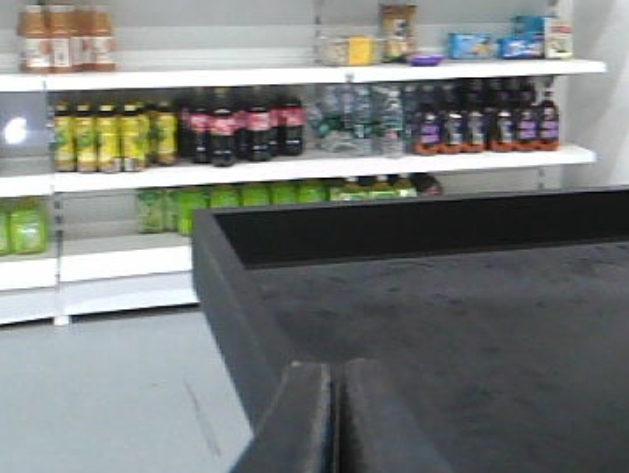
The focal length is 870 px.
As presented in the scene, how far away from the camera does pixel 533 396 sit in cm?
75.5

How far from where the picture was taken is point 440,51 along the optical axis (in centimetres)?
299.9

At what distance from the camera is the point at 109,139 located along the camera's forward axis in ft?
8.50

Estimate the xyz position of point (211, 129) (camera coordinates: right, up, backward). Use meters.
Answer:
(-0.317, 0.329, -2.671)

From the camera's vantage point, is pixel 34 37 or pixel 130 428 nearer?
pixel 130 428

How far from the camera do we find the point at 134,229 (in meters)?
2.92

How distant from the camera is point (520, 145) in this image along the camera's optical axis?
2908mm

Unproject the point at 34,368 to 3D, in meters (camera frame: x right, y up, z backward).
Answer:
(-0.730, -0.343, -2.308)

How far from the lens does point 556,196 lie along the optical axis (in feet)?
3.69

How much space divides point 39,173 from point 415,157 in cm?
117.2

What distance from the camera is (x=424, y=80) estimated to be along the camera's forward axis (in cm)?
288.3

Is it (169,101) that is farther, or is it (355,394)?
(169,101)

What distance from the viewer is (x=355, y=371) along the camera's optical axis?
0.11 m

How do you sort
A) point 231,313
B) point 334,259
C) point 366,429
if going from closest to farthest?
point 366,429
point 231,313
point 334,259

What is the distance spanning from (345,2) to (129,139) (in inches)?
34.28

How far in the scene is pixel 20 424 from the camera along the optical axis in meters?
2.03

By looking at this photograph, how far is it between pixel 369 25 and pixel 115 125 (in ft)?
3.09

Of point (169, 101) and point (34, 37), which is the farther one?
point (169, 101)

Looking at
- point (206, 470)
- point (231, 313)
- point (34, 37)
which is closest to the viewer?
point (231, 313)

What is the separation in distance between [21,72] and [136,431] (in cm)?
119.7

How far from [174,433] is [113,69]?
3.895 ft

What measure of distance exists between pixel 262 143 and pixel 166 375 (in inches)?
32.94

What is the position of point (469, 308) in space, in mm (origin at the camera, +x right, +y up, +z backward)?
(168, -78, -941)
